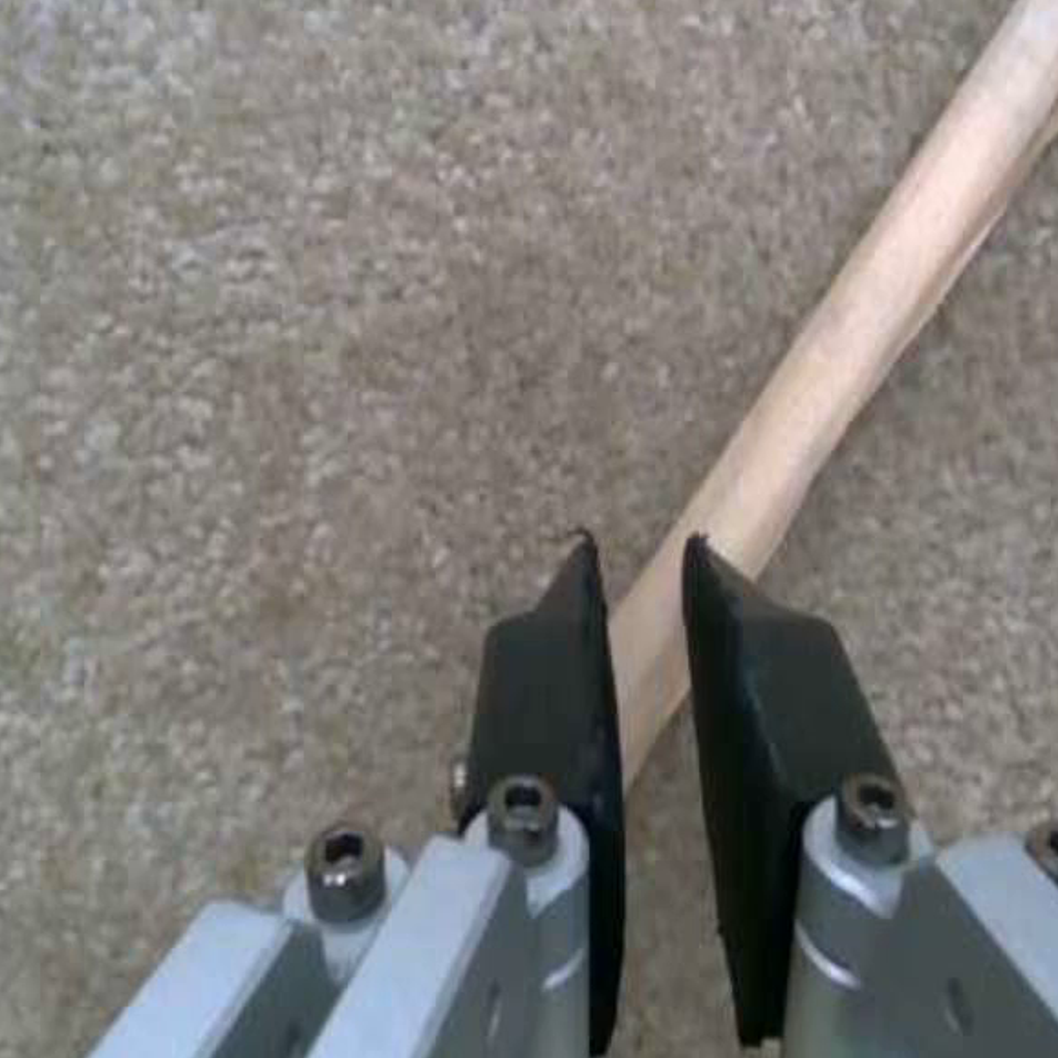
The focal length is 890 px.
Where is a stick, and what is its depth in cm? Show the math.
Location: (1046, 50)
Edges: (814, 311), (894, 363)
Span in the image = sqrt((894 - 814)^2 + (363 - 311)^2) = 95 px
Real span: about 1.4 cm
Depth = focal length * real span / span in the image = 890 * 1.4 / 95 = 13.1 cm
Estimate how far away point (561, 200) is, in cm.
15.1
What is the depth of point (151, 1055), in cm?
6.3
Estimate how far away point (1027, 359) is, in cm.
14.1
